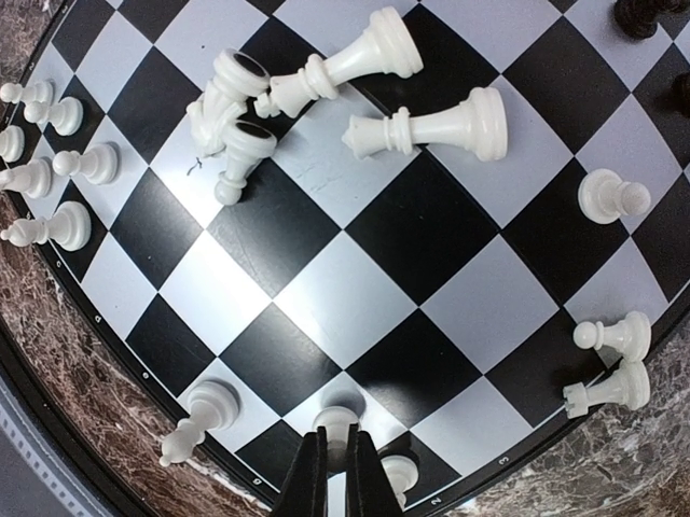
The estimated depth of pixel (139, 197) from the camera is 11.6 centimeters.
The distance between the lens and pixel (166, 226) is 11.6 centimeters.
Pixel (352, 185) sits 10.2 centimeters from the camera.
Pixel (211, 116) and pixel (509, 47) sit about 8.8 centimeters from each other.
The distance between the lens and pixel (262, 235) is 11.0 centimeters.
